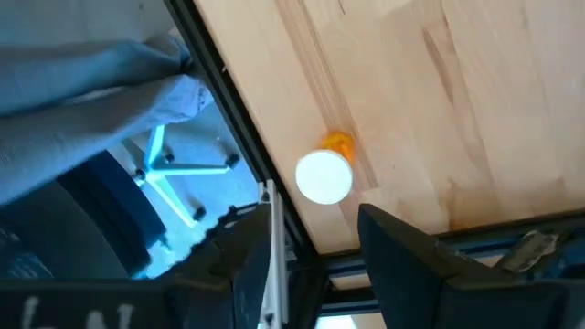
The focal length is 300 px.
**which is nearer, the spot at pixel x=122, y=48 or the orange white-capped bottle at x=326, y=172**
the orange white-capped bottle at x=326, y=172

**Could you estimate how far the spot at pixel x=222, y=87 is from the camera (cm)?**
approximately 28.9 centimeters

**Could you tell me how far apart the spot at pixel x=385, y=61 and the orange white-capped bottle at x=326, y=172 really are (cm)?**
approximately 10.6 centimeters

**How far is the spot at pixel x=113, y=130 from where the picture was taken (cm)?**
approximately 75.4 centimeters

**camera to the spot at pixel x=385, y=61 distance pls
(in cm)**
approximately 24.2 centimeters

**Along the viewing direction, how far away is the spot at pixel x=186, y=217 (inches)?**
approximately 55.3 inches

